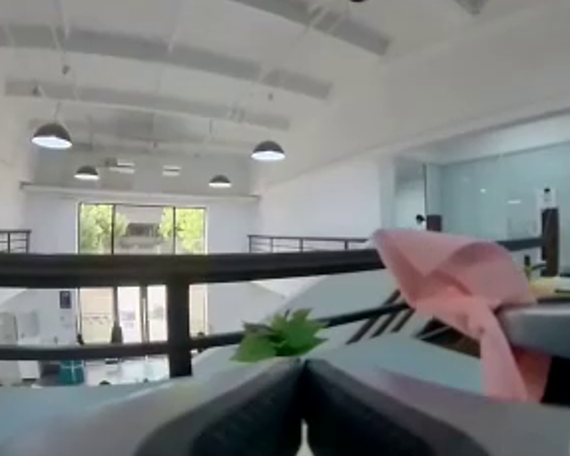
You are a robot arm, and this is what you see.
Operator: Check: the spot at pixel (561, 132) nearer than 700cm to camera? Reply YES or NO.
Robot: YES
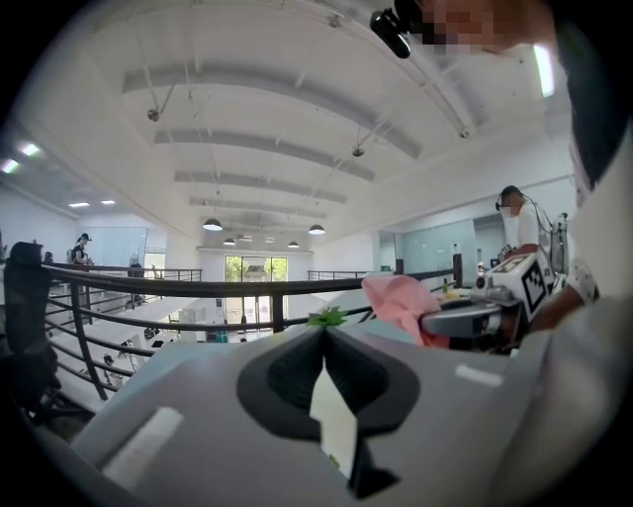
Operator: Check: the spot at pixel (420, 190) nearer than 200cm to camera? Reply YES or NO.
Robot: NO
